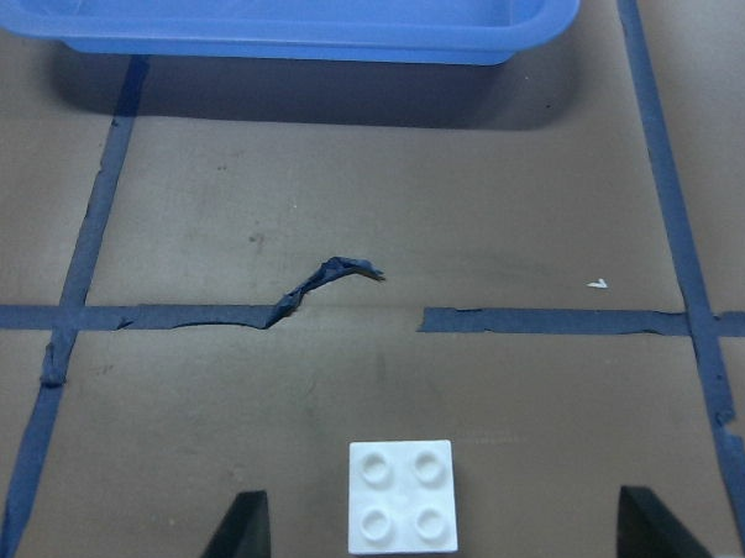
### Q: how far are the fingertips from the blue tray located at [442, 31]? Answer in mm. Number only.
182

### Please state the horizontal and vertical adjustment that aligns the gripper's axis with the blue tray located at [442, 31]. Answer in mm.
right: 6, then up: 157

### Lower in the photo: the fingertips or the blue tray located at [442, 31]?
the fingertips

